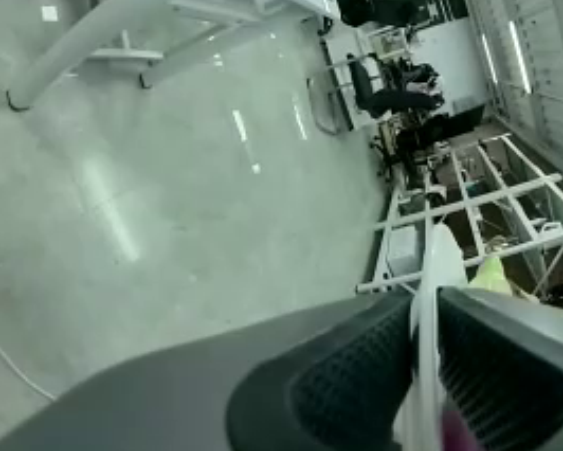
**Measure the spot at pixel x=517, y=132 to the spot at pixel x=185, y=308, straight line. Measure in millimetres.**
3837

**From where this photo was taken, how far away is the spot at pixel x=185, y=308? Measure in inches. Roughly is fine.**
47

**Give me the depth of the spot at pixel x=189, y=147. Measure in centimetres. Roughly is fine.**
134

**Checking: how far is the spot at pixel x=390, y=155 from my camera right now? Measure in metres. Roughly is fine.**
3.37

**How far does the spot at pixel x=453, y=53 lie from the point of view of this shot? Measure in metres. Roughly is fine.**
2.89

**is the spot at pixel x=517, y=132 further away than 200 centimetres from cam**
Yes.

